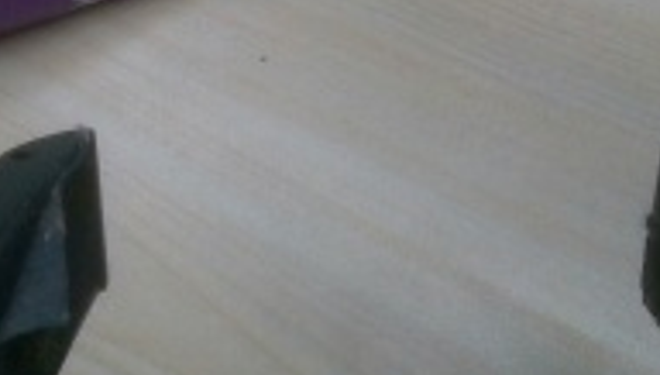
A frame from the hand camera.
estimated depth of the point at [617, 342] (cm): 13.6
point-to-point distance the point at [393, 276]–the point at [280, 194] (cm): 2.9
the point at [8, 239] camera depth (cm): 7.1
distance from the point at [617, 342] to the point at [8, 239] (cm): 10.6
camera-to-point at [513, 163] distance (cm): 15.2
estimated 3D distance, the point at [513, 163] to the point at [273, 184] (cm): 4.9
